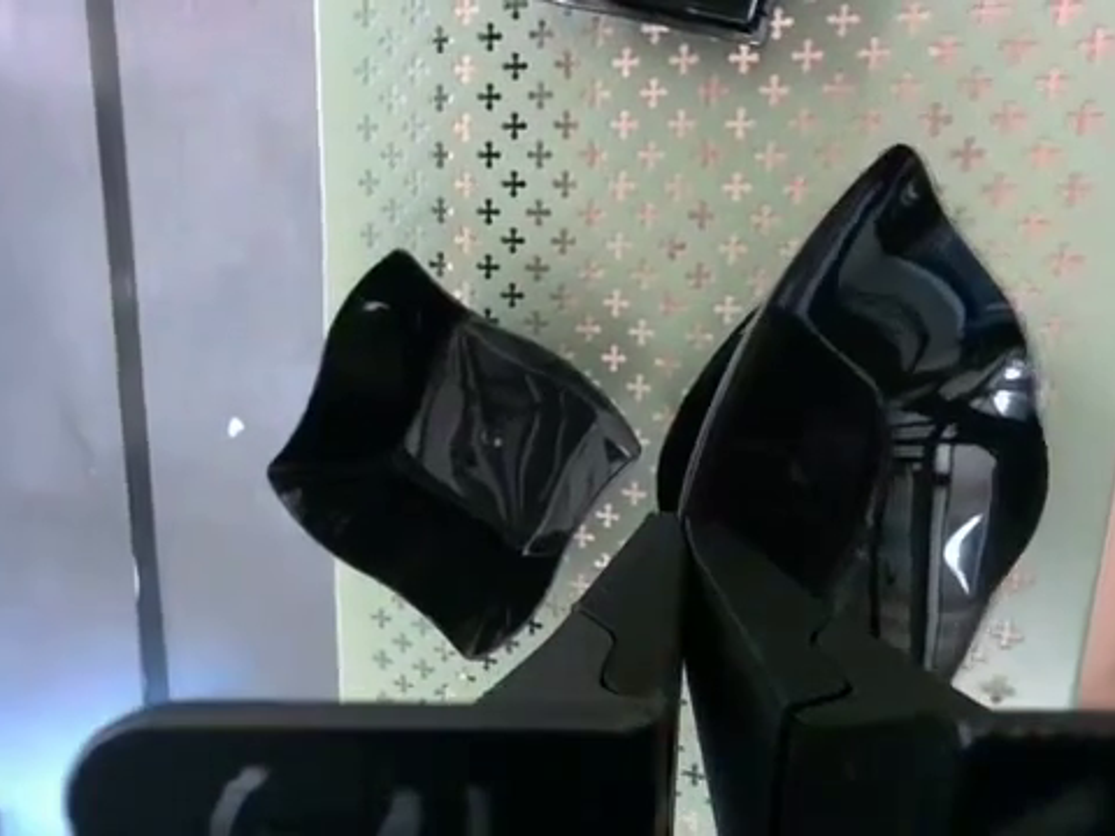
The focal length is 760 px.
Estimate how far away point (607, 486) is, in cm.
22.1
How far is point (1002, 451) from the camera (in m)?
0.164
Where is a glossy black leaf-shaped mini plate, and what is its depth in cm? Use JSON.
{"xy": [895, 349], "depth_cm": 16.2}
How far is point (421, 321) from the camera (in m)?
0.203
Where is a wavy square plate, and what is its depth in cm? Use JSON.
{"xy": [456, 453], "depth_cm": 20.9}
